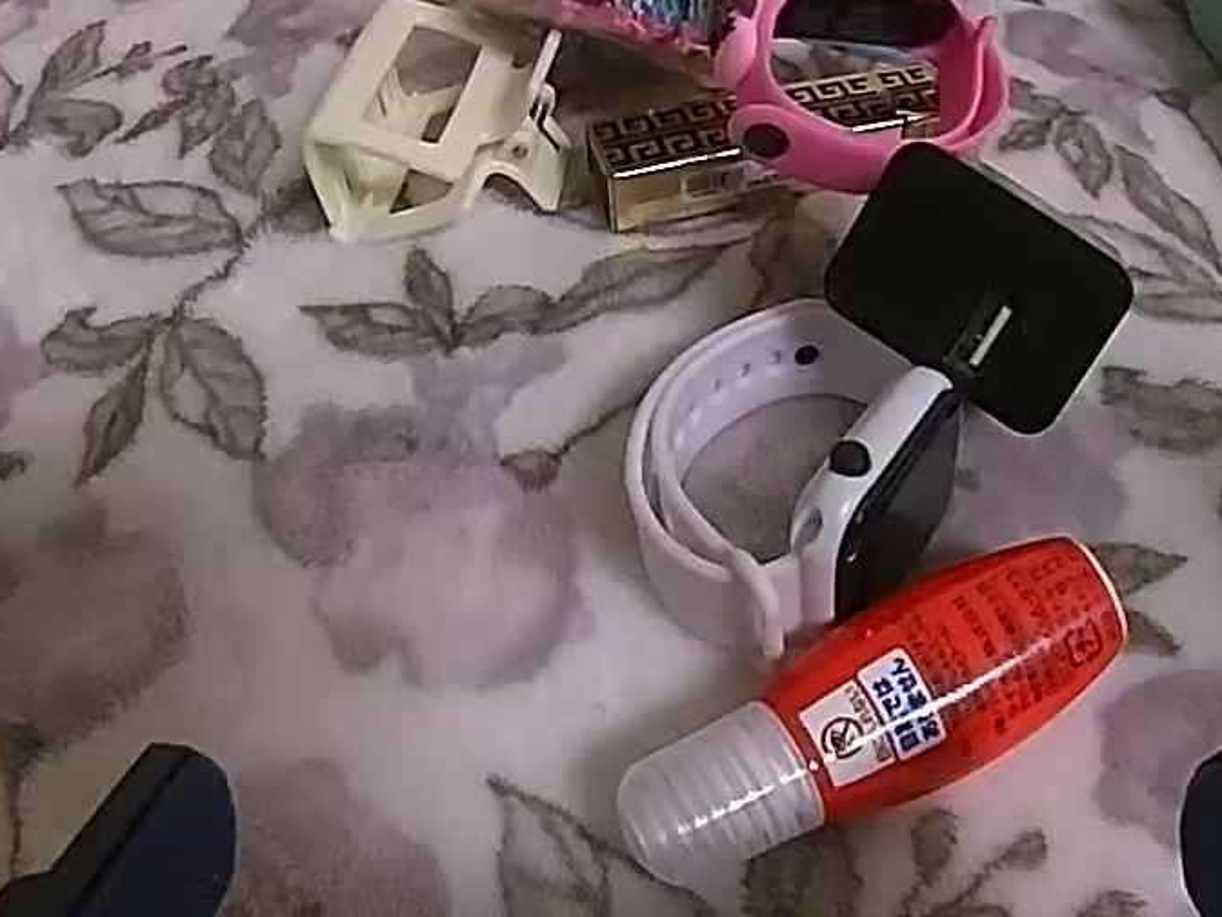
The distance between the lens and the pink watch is twenty-one centimetres.
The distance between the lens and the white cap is fourteen centimetres.
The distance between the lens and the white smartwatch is fifteen centimetres.
